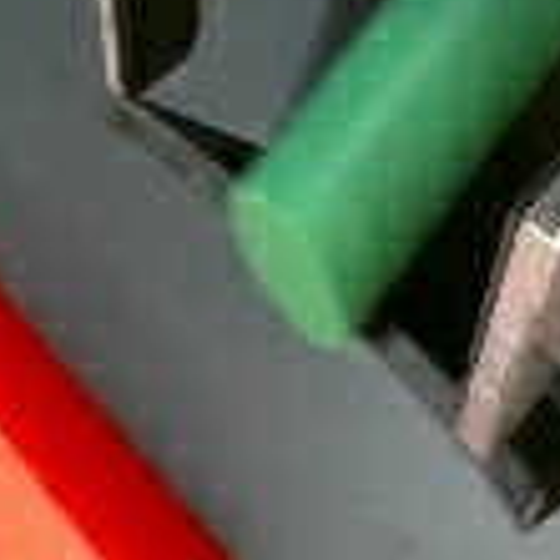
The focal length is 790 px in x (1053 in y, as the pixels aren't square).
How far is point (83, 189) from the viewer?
30.1 centimetres

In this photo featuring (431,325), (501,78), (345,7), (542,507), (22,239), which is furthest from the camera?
(22,239)

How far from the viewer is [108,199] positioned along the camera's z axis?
0.964 ft

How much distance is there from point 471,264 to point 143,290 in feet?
0.40

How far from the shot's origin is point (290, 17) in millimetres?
256

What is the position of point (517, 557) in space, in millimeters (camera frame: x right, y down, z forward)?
(64, 56, 211)

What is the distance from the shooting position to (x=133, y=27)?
0.17m

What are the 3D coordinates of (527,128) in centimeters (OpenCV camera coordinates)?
(6.3, -2.9, 20.8)

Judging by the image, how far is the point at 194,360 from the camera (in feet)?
0.89

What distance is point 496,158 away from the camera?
0.694 ft

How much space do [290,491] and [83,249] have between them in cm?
11.1

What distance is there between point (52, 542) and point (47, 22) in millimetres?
160

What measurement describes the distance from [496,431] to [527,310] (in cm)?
2.4

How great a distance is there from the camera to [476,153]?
165 millimetres

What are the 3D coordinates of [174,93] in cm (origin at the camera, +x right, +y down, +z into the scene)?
(-3.7, -4.8, 28.0)

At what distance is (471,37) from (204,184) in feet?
0.22

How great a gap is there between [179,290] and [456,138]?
0.14m

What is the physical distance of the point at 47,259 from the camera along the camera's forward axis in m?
0.31

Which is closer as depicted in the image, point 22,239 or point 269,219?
point 269,219

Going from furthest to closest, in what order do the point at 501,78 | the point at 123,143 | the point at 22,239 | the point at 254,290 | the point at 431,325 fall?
the point at 22,239 > the point at 123,143 > the point at 254,290 > the point at 431,325 > the point at 501,78

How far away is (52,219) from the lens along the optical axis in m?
0.31

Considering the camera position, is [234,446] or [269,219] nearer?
[269,219]

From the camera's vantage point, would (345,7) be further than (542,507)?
Yes
